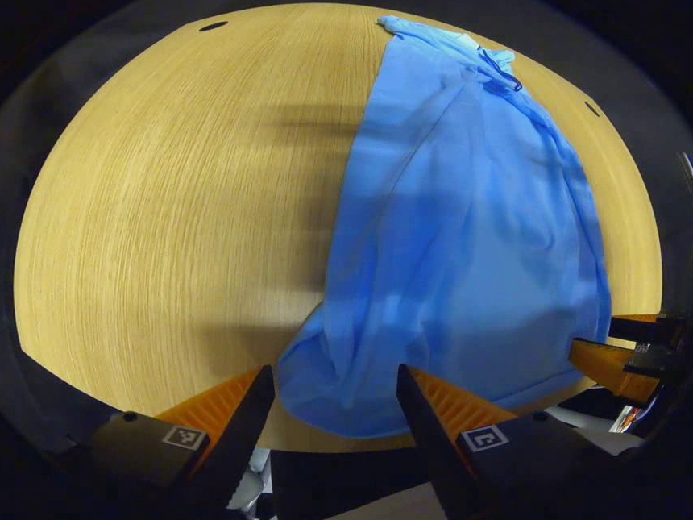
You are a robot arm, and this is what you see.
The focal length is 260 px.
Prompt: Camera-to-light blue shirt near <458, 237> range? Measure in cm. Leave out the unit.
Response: 17.1

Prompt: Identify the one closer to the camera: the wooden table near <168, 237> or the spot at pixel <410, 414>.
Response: spot at pixel <410, 414>

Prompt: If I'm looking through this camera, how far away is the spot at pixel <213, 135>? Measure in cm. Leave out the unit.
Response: 16.5

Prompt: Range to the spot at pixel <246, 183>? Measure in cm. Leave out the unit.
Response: 16.3

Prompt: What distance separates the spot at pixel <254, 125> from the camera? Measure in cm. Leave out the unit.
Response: 17.1

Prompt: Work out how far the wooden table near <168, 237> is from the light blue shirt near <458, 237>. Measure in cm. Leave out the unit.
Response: 20.5

